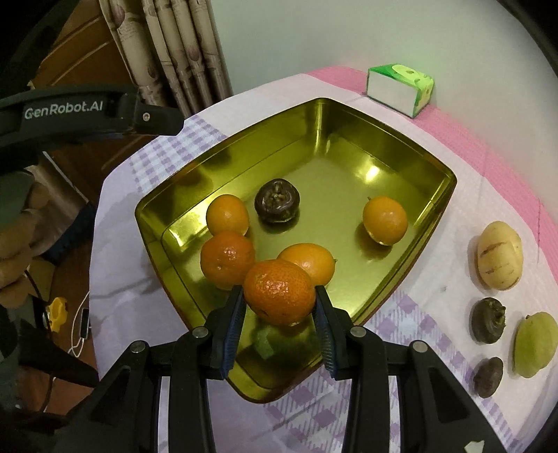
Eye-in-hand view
Input: Compared with the left side of the image, does the right side show more or less of the gold metal tray at [401, 275]?
Output: more
Input: To push the green tissue box at [401, 89] off the nearer of the photo's left and right edges, which side of it do I poke, right or left?
Output: left
Input: Which side of the image centre has room free of the green tissue box at [401, 89], left or right?
Output: left
Input: Would tapping the gold metal tray at [401, 275] from the right move it closer to the middle of the image?
Output: yes
